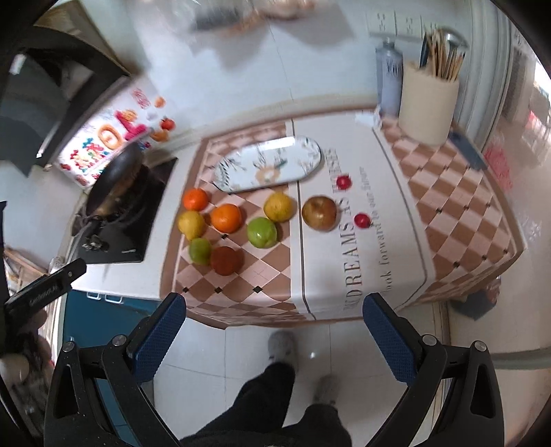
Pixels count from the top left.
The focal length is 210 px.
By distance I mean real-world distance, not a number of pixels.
How far is it from the point at (x=357, y=336) over to the point at (x=432, y=365)? 1055 mm
Compute the depth of the point at (x=339, y=293) in camera coordinates. 328 mm
Is the point at (x=385, y=261) nearer the camera than the point at (x=127, y=263), or is it the reverse? the point at (x=385, y=261)
The point at (x=111, y=255) — depth? 543 mm
Is the distance from the camera to the point at (x=432, y=365) smaller than the distance from the camera to the point at (x=357, y=336)? yes
